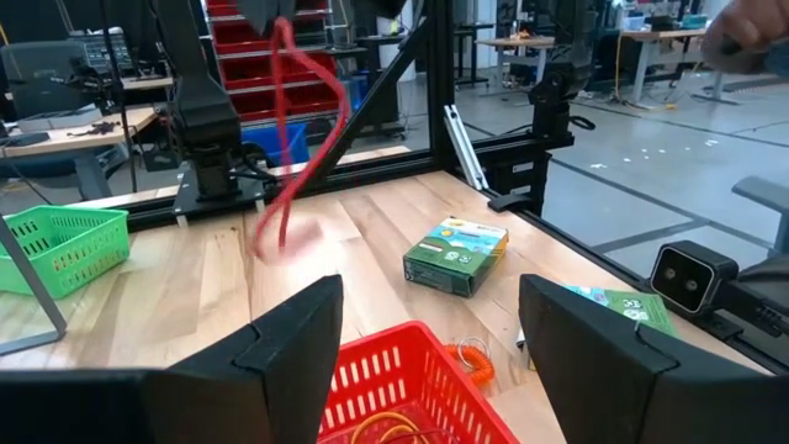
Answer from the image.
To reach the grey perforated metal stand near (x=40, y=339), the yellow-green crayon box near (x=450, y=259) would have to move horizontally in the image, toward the left.
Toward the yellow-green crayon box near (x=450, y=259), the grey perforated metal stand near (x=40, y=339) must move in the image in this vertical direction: up.
